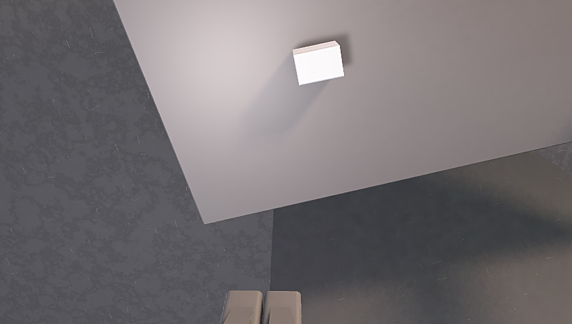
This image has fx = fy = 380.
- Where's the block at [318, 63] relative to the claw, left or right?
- right
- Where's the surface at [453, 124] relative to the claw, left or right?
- right
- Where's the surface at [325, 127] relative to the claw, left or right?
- right
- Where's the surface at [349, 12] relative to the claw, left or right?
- right
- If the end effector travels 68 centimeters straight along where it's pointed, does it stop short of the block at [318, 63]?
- nope
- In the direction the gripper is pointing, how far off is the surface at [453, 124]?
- around 346 millimeters
